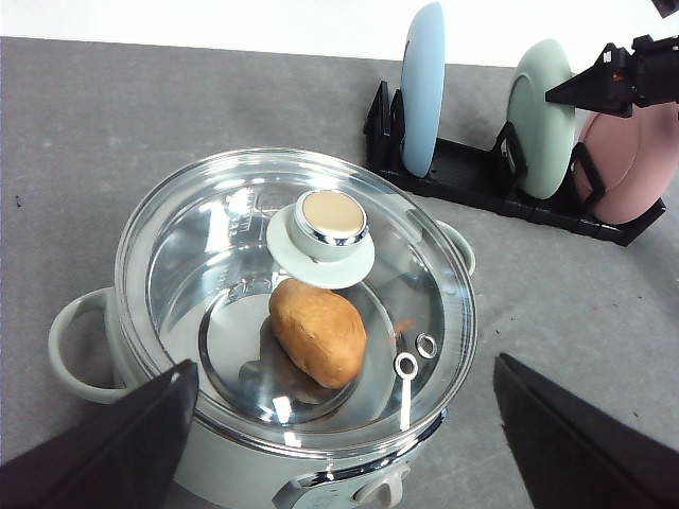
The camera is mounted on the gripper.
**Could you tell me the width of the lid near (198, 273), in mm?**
236

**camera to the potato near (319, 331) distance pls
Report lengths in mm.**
351

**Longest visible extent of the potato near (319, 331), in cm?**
8.8

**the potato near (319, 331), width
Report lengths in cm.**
6.1

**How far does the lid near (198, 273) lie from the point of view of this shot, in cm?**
38.1

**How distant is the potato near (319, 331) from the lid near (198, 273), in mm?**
110

